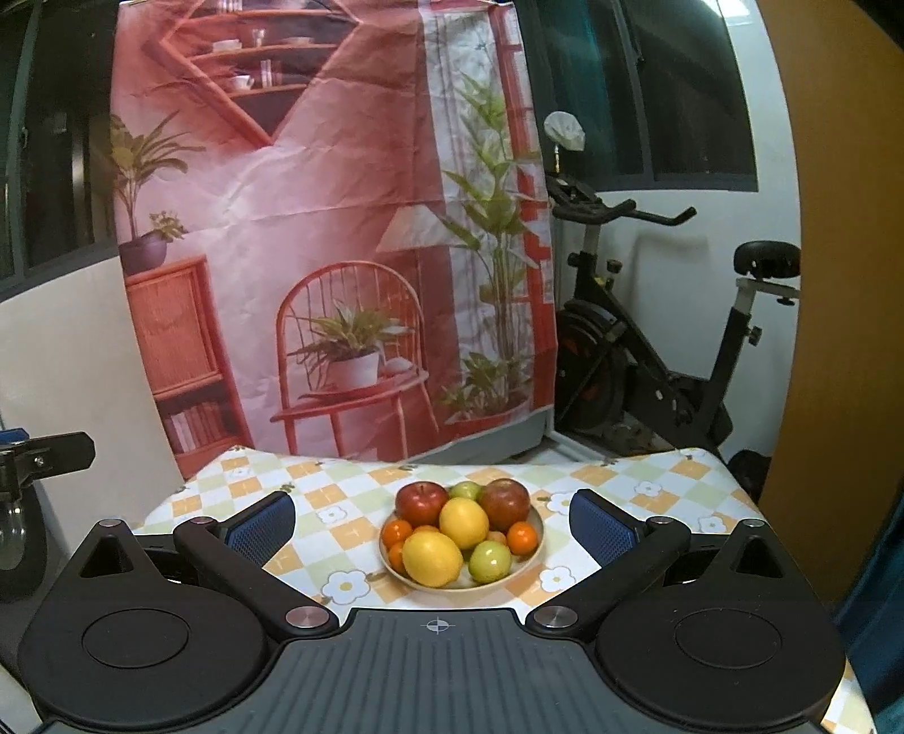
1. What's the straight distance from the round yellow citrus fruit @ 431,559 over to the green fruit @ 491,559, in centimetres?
It comes to 6.1 cm.
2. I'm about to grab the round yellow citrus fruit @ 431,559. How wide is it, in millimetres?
61 mm or so.
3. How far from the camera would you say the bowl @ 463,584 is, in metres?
Approximately 0.420 m.
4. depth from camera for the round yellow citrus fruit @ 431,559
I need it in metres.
Depth: 0.394 m.
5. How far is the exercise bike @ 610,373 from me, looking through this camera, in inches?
Somewhere near 52.8 in.
